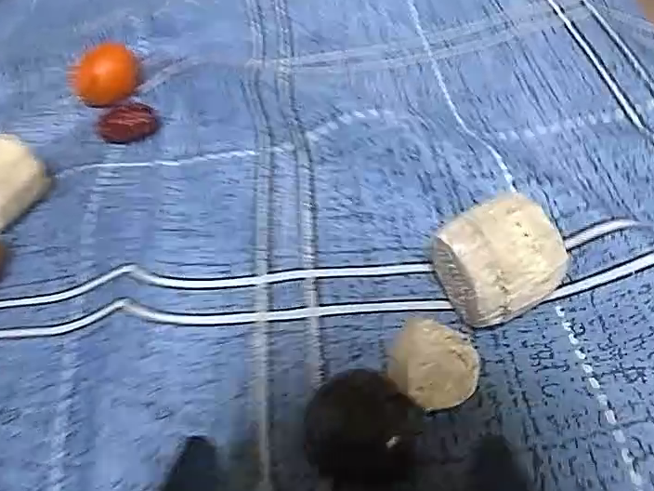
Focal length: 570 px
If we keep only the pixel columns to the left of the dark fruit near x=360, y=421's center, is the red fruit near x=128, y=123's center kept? yes
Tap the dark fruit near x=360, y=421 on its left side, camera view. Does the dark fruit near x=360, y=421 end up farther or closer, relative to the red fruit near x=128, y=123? farther
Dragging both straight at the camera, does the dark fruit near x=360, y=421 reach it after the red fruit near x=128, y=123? no
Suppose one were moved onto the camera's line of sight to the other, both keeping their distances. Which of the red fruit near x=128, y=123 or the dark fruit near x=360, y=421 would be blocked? the red fruit
